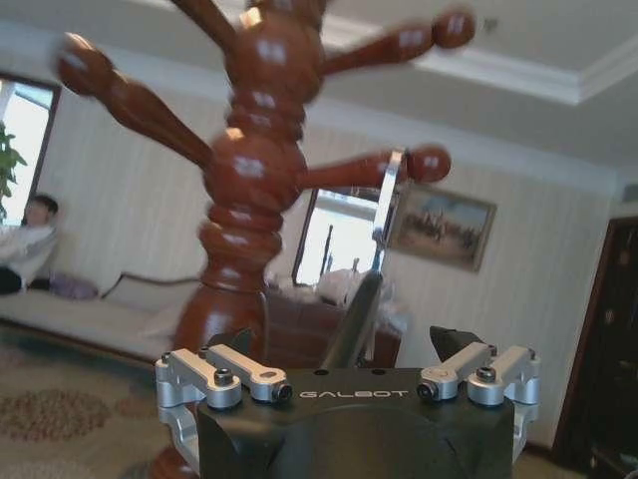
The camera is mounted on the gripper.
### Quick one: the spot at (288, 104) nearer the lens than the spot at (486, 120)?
yes

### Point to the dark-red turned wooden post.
(250, 189)

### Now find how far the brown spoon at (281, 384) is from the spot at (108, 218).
I can't see the brown spoon here.

